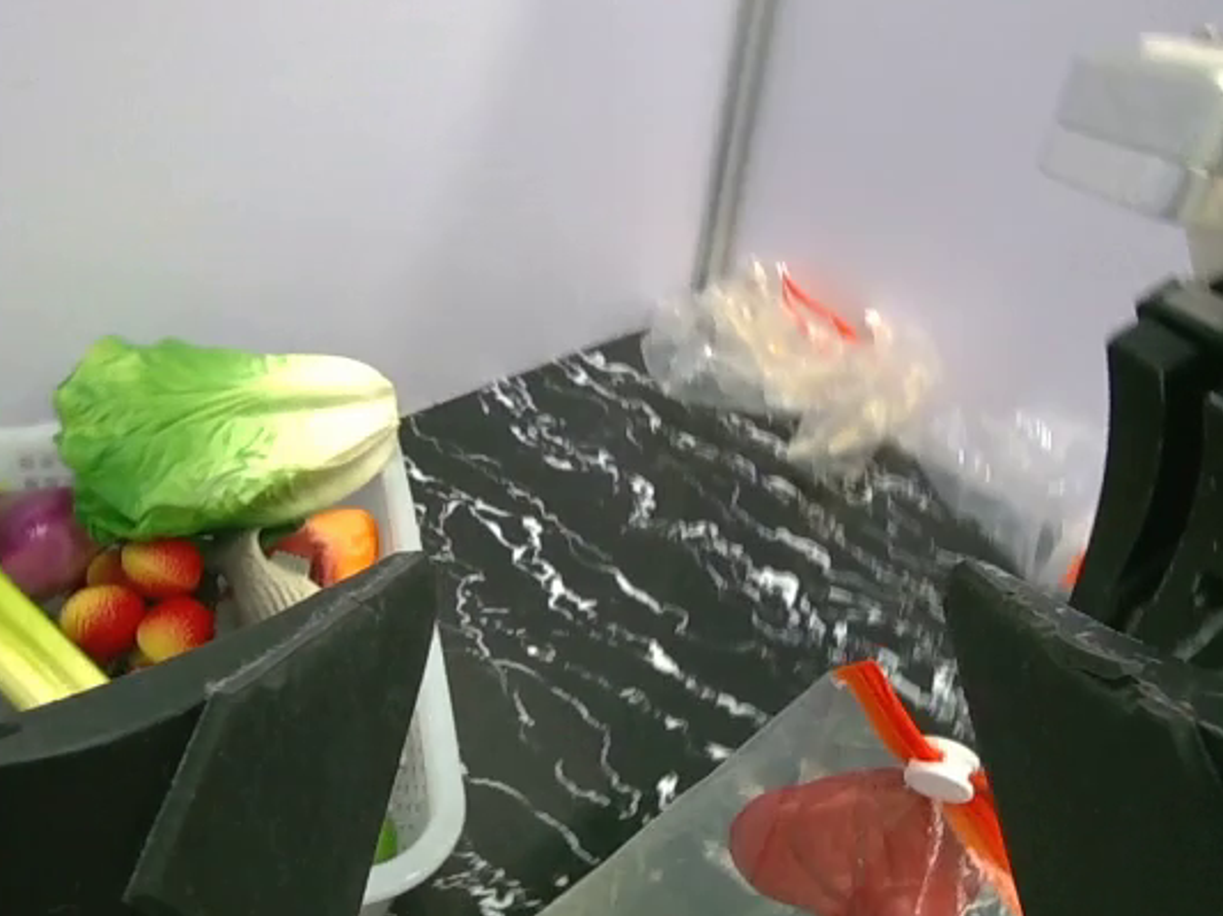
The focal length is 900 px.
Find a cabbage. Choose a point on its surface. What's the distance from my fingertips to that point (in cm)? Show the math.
Where the fingertips would meet: at (691, 588), depth ≈ 14.9 cm
Cabbage: at (187, 439), depth ≈ 47.3 cm
Ahead = object depth - fingertip depth = 47.3 - 14.9 = 32.4 cm
Right of the fingertips ≈ -27.3 cm
Down from the fingertips ≈ -3.7 cm
Total distance = sqrt(ahead^2 + right^2 + down^2) = sqrt(32.4^2 + (-27.3)^2 + (-3.7)^2) = 42.5 cm
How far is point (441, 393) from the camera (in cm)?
81.6
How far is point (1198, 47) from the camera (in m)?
0.15
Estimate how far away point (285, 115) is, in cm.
57.8
